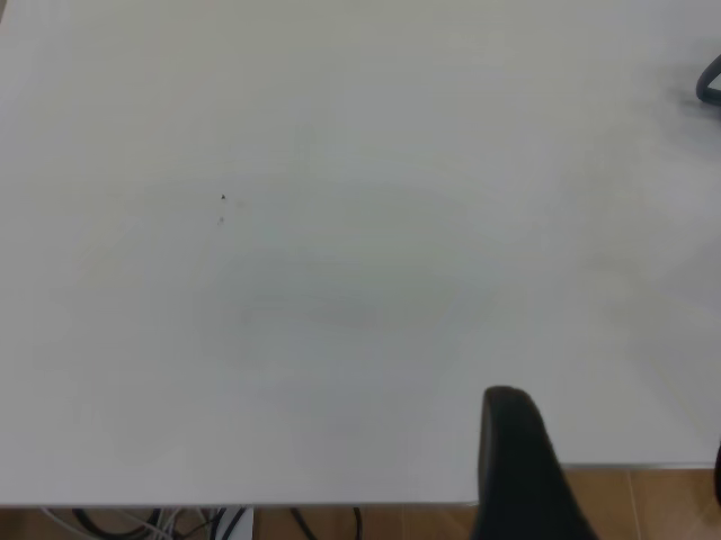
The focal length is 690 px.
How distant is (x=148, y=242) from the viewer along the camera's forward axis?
1.748 feet

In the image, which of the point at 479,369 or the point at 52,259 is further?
the point at 52,259

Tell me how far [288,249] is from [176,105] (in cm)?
17.4

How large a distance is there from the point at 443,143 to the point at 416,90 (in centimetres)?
6.0

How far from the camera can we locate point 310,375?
1.592ft

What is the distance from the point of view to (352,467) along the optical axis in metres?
0.457

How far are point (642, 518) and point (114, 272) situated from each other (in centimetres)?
131.2

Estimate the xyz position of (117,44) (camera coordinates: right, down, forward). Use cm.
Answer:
(-22.4, -21.0, 62.3)

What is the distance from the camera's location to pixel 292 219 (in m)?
0.543

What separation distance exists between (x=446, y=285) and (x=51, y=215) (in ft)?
1.024

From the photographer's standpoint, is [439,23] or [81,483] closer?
[81,483]

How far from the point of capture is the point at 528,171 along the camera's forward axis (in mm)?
564

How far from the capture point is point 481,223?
0.542 meters

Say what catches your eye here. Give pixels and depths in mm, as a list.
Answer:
- wood-toned floor (642, 500): 1475 mm

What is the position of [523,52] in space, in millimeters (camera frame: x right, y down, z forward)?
(139, -203, 622)

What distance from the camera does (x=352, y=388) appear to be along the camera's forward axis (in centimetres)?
48.1

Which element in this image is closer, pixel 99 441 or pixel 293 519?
pixel 99 441

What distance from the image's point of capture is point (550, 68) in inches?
24.18
